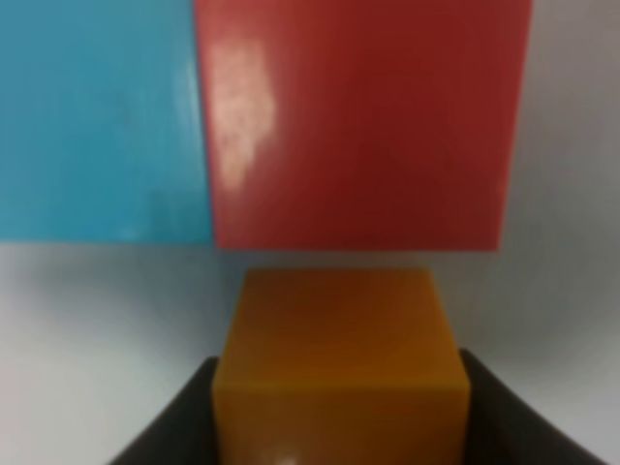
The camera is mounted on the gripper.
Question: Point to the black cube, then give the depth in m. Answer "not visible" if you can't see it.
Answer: not visible

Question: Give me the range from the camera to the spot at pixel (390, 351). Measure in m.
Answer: 0.099

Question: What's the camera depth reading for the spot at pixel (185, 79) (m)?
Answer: 0.075

